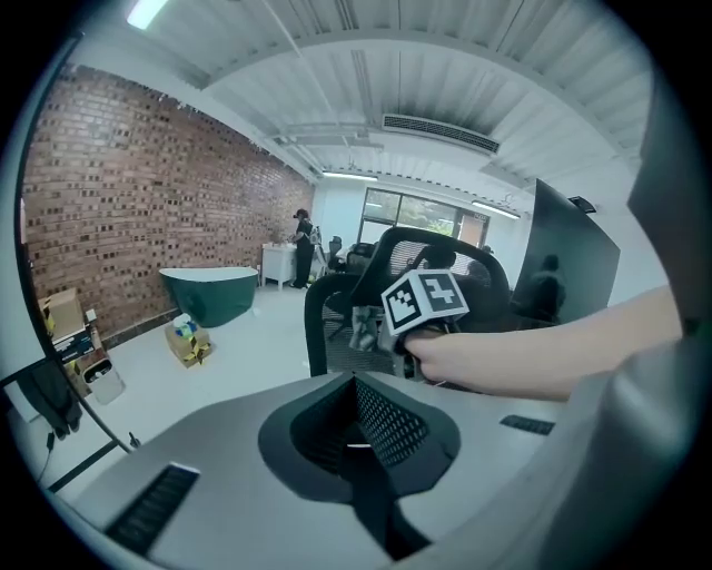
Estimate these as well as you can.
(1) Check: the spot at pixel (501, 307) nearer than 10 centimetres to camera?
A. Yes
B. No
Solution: B. No
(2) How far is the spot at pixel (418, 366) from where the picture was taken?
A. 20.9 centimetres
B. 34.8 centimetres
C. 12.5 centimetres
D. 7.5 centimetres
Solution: A. 20.9 centimetres
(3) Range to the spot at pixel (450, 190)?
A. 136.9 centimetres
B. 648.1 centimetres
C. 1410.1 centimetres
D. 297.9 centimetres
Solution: D. 297.9 centimetres
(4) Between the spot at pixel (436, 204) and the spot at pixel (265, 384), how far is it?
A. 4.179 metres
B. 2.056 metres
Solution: A. 4.179 metres
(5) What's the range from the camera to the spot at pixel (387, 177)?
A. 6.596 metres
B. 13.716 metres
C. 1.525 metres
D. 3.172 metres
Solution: D. 3.172 metres
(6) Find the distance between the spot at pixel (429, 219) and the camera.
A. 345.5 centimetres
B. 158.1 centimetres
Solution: A. 345.5 centimetres
